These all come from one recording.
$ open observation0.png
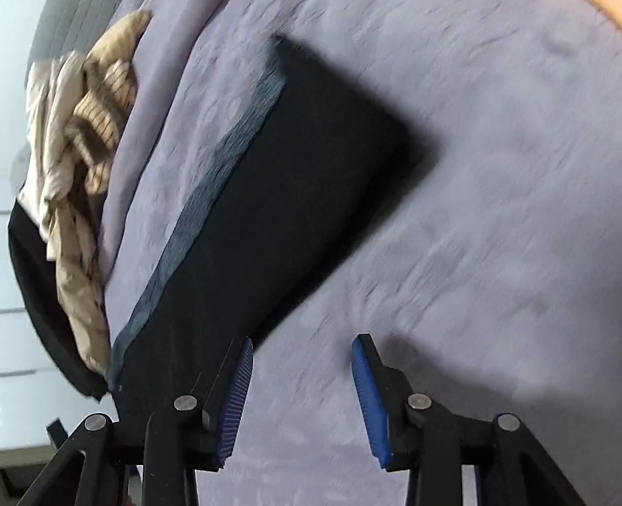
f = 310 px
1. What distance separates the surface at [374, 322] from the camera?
141 millimeters
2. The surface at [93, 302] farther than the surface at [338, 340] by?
401 millimeters
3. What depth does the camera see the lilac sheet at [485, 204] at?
105 millimeters
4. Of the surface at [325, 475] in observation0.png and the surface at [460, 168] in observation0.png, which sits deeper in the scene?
the surface at [325, 475] in observation0.png
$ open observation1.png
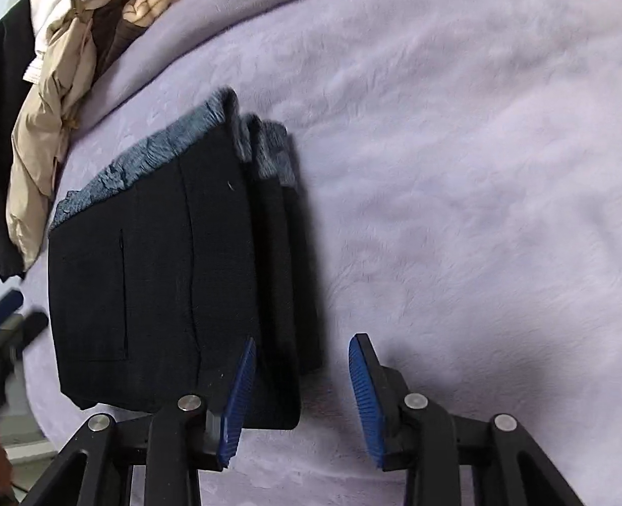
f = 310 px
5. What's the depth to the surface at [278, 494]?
173 millimeters
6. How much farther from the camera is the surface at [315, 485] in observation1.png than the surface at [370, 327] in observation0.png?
23 millimeters
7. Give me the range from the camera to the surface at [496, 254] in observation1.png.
147 millimeters
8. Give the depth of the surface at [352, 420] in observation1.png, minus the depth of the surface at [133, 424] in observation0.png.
97 millimeters
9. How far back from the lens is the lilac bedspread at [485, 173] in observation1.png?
158 millimeters
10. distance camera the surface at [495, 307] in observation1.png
141 millimeters
